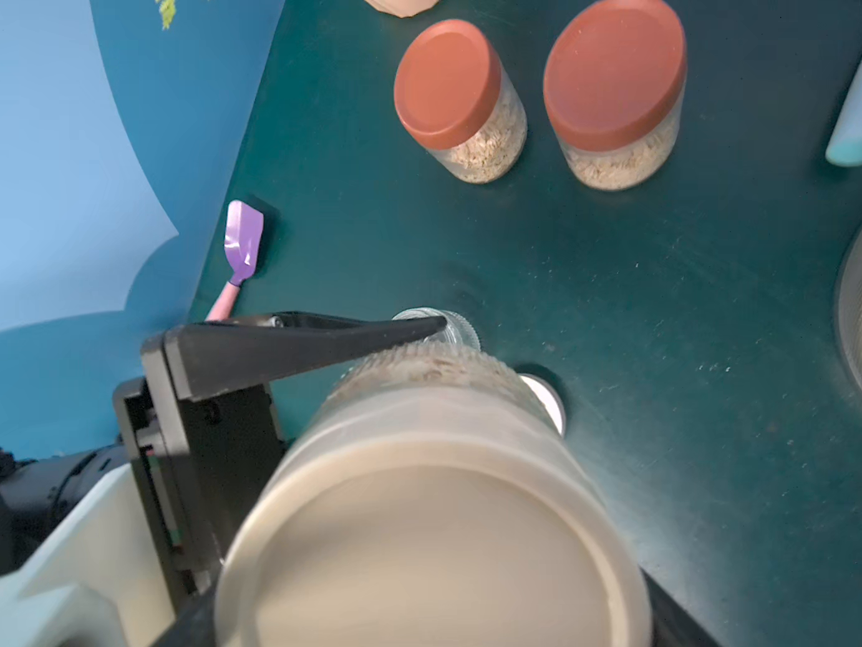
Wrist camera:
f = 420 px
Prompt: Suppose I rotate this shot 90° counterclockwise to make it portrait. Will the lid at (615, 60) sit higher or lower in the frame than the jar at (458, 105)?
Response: Higher

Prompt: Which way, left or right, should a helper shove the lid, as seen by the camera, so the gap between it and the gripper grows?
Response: Right

